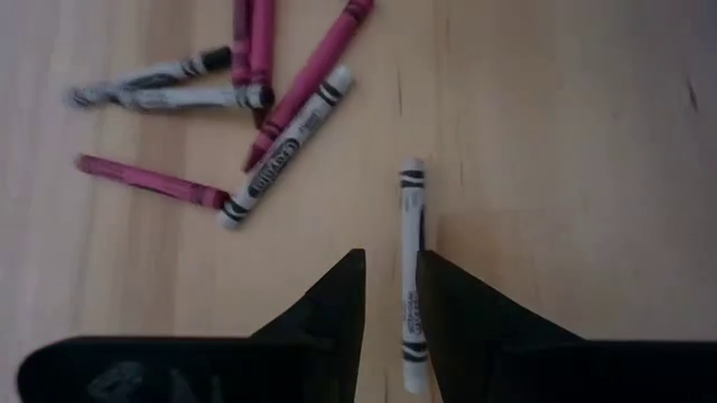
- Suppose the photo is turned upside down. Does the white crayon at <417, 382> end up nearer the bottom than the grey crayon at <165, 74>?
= no
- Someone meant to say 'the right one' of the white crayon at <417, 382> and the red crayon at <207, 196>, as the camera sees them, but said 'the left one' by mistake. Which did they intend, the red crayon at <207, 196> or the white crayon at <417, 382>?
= the white crayon
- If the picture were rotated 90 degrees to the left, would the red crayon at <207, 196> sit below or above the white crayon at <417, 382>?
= below
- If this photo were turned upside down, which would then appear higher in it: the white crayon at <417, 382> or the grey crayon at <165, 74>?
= the white crayon
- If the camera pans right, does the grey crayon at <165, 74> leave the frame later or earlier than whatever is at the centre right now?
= earlier
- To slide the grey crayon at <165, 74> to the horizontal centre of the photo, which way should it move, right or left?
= right
